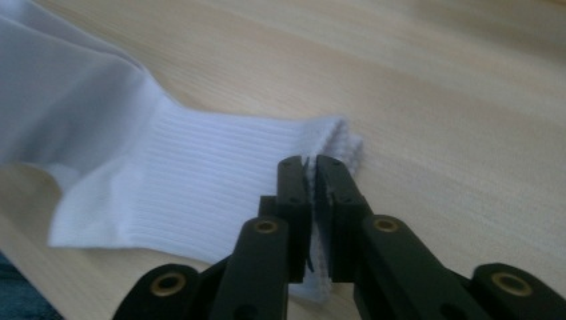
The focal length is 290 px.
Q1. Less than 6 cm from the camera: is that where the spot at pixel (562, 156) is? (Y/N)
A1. N

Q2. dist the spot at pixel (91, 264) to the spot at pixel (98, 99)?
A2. ~9.0 cm

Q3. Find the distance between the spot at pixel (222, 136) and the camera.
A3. ~13.7 cm

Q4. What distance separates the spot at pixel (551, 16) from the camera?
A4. ~13.7 cm

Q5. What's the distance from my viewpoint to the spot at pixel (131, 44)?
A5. ~19.5 cm

